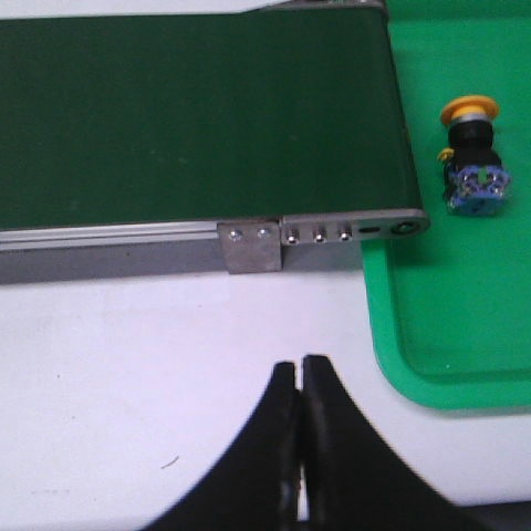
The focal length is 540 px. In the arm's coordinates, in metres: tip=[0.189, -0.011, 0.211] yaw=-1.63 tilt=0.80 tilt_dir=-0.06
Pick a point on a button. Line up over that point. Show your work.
Button: at (472, 158)
Spot straight below the gripper: (312, 469)
Gap right in the picture ~ 0.108 m
Gap up in the picture ~ 0.180 m
Picture right, in the arm's axes = (cos(yaw), sin(yaw)) = (cos(-1.63), sin(-1.63)) = (-0.059, -0.998)
Picture up, in the arm's axes = (-sin(yaw), cos(yaw)) = (0.998, -0.059)
Move = gap right * picture right + gap up * picture up = 0.108 * (-0.059, -0.998) + 0.180 * (0.998, -0.059) = (0.173, -0.118) m
New position = tip + move = (0.189, -0.011) + (0.173, -0.118) = (0.362, -0.129) m
Length of the move = sqrt(0.173**2 + (-0.118)**2) = 0.209 m
Lined up before the move (within 0.02 m)? 0.209 >= 0.02, so no
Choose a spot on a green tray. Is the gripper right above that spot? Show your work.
Green tray: at (522, 278)
Spot straight below the gripper: (312, 469)
Gap right in the picture ~ 0.138 m
Gap up in the picture ~ 0.111 m
Picture right, in the arm's axes = (cos(yaw), sin(yaw)) = (cos(-1.63), sin(-1.63)) = (-0.059, -0.998)
Picture up, in the arm's axes = (-sin(yaw), cos(yaw)) = (0.998, -0.059)
Move = gap right * picture right + gap up * picture up = 0.138 * (-0.059, -0.998) + 0.111 * (0.998, -0.059) = (0.103, -0.144) m
New position = tip + move = (0.189, -0.011) + (0.103, -0.144) = (0.292, -0.155) m
Length of the move = sqrt(0.103**2 + (-0.144)**2) = 0.177 m
Lined up (within 0.02 m)? 0.177 >= 0.02, so no
